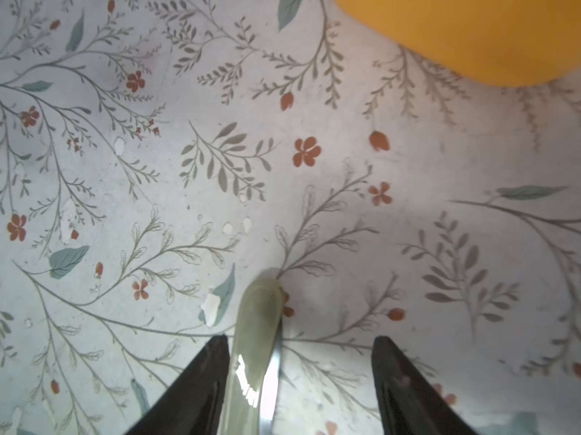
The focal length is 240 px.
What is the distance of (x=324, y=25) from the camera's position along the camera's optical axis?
14.2 centimetres

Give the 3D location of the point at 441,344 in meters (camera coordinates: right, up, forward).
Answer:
(0.072, -0.056, 0.113)

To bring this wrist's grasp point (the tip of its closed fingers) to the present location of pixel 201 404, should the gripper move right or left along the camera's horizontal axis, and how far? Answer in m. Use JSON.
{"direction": "left", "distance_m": 0.031}

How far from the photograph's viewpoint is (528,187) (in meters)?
0.110

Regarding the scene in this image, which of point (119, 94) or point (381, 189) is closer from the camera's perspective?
point (381, 189)

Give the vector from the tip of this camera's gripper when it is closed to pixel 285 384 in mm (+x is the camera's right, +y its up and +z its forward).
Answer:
(-7, -32, 32)

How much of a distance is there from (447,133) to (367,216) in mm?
56

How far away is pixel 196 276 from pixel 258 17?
0.504ft

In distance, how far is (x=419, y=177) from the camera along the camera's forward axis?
0.122 meters

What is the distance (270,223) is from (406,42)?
11.1 centimetres

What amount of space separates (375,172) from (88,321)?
194 millimetres

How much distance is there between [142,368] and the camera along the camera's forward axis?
0.148 m

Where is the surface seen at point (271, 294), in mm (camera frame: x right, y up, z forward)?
(-10, -38, 132)

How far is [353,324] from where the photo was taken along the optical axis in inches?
4.84

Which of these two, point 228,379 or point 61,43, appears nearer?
point 228,379

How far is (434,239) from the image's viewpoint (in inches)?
4.64

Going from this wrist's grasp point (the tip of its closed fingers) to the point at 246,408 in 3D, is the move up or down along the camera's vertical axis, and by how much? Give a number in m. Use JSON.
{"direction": "down", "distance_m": 0.044}

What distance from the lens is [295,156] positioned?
0.138m

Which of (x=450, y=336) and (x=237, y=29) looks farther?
(x=237, y=29)

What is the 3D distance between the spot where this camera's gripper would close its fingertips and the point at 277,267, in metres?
0.047

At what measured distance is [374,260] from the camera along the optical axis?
0.124 metres

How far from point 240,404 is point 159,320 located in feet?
0.212

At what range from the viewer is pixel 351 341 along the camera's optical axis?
123 mm

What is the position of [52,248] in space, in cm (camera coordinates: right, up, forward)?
(-16.0, -2.0, 17.1)

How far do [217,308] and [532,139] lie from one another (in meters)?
0.180
